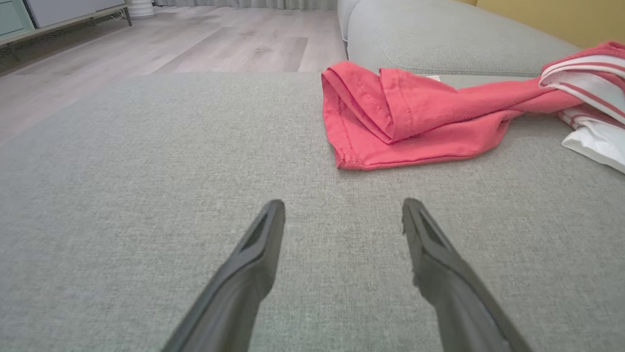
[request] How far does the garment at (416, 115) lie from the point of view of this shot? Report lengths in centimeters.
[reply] Maybe 22.7 cm.
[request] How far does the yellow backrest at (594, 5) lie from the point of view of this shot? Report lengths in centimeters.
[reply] Maybe 70.1 cm.
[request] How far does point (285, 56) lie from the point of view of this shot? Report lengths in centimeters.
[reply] Maybe 181.7 cm.
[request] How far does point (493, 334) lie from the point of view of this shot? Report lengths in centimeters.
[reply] Maybe 5.8 cm.
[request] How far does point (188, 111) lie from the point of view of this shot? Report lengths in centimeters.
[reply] Maybe 31.0 cm.
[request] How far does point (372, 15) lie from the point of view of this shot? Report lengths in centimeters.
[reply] Maybe 101.9 cm.
